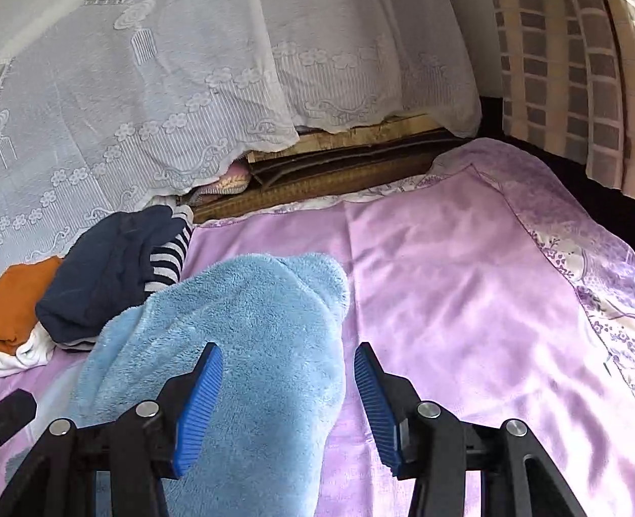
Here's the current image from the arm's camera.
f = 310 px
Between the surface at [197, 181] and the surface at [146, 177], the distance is 12.0 cm.
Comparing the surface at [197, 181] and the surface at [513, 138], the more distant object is the surface at [197, 181].
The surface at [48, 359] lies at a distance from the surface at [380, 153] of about 70.9 cm.
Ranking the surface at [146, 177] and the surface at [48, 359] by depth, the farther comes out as the surface at [146, 177].
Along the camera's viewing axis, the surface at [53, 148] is 48.9 cm out.
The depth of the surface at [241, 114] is 52.2 cm.
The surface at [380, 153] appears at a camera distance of 61.8 cm.
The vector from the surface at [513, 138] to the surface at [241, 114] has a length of 51.3 cm.
